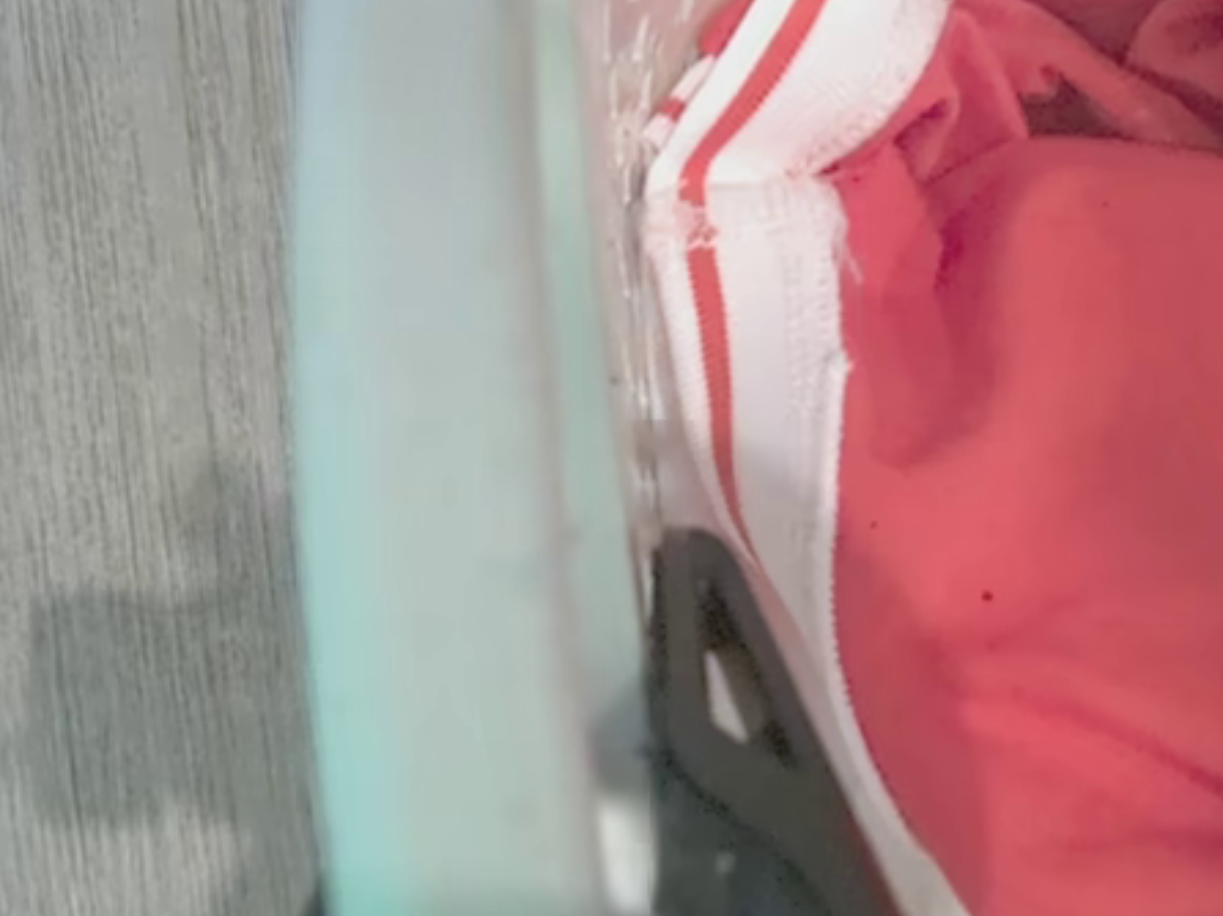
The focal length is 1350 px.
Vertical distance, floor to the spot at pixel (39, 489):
0 mm
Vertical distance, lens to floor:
282 mm
